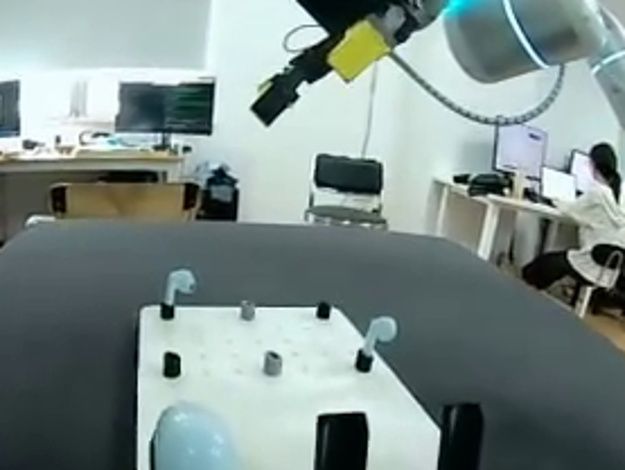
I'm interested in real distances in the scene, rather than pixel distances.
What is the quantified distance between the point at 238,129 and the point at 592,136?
284.8 centimetres

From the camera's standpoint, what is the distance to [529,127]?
2.894 m

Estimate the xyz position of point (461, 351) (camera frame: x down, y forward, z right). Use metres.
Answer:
(0.088, 0.364, 0.122)

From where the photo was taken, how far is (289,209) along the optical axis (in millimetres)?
2995

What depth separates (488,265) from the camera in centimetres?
68.4

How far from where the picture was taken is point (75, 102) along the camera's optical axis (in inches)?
99.14

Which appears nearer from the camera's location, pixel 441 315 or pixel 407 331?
pixel 407 331

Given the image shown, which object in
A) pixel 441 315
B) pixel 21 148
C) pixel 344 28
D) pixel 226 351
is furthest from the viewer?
pixel 21 148

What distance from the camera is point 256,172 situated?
114.20 inches

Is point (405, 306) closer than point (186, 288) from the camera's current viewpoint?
No

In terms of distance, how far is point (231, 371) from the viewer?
27.1 cm

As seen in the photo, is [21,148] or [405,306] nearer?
[405,306]

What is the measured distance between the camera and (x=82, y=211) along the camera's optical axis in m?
1.350

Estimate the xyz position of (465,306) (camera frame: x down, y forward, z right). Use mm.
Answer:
(67, 475, 161)

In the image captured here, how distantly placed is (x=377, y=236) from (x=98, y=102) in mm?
2395

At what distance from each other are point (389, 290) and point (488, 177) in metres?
2.271

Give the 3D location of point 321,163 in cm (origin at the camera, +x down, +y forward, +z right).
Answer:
(-33.3, 221.3, 4.7)

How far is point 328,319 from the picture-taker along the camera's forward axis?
0.366 m

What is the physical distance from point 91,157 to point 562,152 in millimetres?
3303

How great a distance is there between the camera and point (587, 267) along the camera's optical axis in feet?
8.044

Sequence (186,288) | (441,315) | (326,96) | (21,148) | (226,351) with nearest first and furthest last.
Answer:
(226,351)
(186,288)
(441,315)
(21,148)
(326,96)

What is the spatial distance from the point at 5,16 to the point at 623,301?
4.762m

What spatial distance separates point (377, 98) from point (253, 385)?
2.950m
